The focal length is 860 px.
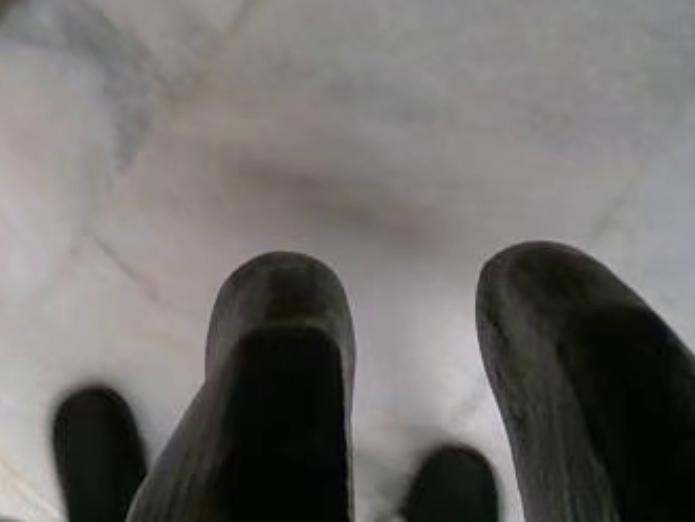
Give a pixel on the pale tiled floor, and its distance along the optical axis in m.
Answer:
(328, 64), 0.656 m

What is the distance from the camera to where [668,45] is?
2.114ft

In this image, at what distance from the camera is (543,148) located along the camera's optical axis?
2.115 feet

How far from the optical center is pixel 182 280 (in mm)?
654

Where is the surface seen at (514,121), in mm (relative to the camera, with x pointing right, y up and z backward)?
(125, 105, -646)

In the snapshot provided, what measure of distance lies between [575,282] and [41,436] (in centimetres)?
63.8

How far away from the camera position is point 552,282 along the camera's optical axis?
8.8 centimetres

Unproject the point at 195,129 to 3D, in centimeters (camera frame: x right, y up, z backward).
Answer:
(-11.9, 10.2, -65.9)

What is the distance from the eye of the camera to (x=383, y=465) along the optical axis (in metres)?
0.64

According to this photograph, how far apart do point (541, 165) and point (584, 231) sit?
0.06 metres

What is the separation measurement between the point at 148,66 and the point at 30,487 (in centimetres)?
34.1

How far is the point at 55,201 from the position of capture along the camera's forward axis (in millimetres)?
663

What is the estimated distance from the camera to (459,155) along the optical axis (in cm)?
64.7

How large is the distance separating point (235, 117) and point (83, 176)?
0.425 ft

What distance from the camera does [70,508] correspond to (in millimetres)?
611
